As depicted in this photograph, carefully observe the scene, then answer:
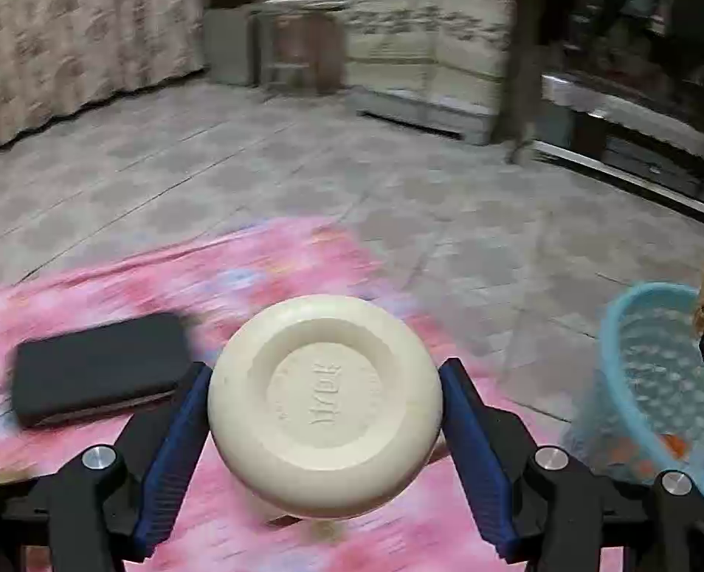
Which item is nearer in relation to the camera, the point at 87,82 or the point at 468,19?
the point at 468,19

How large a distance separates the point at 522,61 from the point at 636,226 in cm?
94.1

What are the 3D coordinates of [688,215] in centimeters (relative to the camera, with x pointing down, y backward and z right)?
(-30.1, -170.9, 159.8)

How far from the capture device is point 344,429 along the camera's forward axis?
0.104 m

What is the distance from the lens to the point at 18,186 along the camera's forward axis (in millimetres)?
1468

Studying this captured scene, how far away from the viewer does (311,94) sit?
7.897ft

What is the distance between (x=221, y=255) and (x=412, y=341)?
0.335 metres

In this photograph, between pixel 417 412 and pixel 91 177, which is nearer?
pixel 417 412

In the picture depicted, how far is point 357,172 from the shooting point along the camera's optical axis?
1.678 m

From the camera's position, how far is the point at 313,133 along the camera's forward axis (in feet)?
6.469

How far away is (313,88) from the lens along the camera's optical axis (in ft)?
7.874

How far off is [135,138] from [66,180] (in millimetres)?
453

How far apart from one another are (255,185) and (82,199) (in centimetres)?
64.7

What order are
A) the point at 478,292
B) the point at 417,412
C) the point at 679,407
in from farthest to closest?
the point at 478,292 > the point at 679,407 > the point at 417,412

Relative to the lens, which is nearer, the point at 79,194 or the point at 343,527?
the point at 343,527

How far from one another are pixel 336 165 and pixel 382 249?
0.560 metres

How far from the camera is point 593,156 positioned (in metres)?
1.822

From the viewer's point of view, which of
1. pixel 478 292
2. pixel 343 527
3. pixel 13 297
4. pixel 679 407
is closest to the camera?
pixel 343 527

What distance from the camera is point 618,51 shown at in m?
1.743

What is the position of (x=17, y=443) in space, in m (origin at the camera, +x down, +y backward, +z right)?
(0.113, -0.237, -0.226)

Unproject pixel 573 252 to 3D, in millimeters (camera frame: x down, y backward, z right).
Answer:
(-101, -1369, 725)

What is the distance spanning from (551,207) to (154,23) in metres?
2.408

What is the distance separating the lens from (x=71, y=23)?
179.1 centimetres
